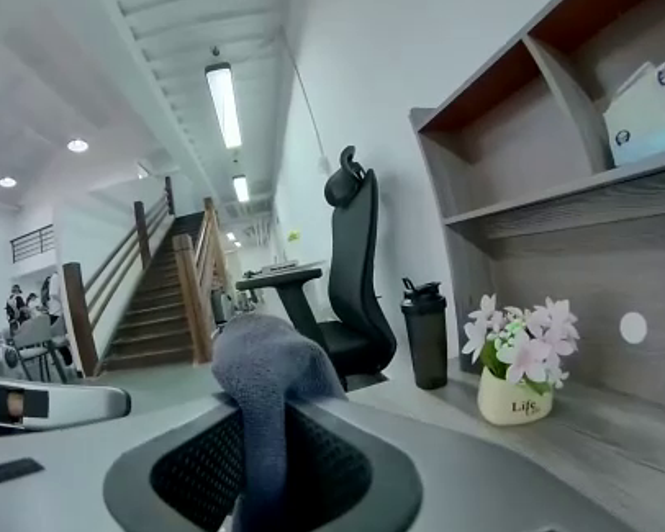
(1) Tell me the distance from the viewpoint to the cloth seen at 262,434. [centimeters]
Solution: 8.4 centimeters
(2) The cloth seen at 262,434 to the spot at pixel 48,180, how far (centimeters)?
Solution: 435.3 centimeters
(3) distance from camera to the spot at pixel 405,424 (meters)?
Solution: 0.076 meters
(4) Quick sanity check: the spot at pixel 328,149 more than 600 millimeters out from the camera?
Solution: yep
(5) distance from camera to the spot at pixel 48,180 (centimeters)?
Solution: 190.0 centimeters
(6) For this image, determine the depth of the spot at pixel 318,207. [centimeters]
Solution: 191.6 centimeters
